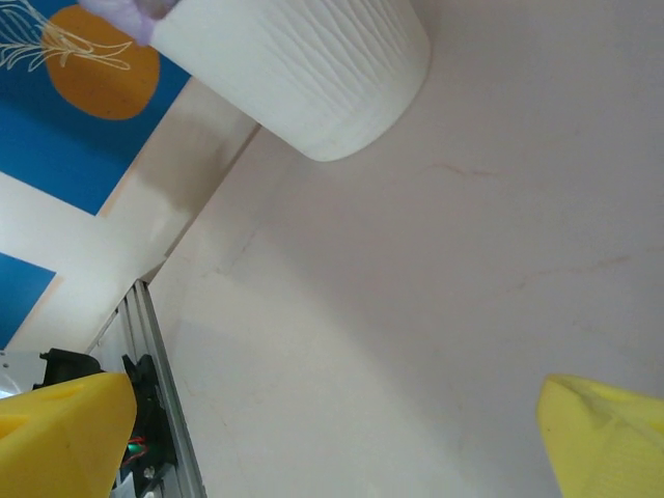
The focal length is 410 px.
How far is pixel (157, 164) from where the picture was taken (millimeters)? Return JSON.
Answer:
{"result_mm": 711}
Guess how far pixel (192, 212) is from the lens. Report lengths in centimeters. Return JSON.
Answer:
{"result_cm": 78.1}
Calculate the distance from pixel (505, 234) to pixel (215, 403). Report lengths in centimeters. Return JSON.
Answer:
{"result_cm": 36.2}
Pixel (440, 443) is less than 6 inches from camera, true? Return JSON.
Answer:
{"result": false}
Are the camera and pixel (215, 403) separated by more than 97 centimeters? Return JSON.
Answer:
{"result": false}
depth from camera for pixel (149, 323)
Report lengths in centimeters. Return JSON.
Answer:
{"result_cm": 66.3}
